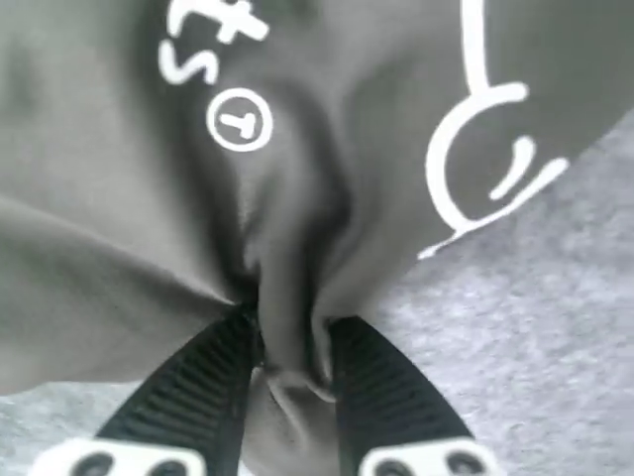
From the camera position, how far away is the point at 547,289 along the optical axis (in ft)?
0.372

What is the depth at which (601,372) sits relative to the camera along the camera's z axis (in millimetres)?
135

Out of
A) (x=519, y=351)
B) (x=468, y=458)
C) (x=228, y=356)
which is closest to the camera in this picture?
(x=468, y=458)

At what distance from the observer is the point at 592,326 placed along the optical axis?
0.122 metres

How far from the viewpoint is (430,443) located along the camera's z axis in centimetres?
7.8

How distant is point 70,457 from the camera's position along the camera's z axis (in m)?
0.071

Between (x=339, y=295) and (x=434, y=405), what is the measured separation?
0.038 meters

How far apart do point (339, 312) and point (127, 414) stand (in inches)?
2.19

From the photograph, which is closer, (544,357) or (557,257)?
(557,257)

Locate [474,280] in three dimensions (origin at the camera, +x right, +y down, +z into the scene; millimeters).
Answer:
(37, 10, 111)

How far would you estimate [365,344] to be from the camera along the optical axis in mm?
109

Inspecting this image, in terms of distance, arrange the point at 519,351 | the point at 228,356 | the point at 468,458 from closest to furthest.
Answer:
1. the point at 468,458
2. the point at 228,356
3. the point at 519,351

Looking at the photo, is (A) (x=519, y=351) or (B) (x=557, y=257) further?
(A) (x=519, y=351)

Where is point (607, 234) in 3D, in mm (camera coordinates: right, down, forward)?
(65, -1, 103)

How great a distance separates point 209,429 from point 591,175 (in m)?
0.092

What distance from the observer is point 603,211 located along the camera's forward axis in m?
0.099

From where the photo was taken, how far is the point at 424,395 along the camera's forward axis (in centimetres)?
9.2

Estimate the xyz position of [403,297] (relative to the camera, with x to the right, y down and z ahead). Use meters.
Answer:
(0.019, 0.015, 0.114)

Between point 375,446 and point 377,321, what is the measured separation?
42 millimetres

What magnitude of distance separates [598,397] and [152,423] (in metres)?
0.134

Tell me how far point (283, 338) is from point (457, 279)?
4.9cm

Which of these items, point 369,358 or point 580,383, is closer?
point 369,358

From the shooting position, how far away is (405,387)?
0.310 ft
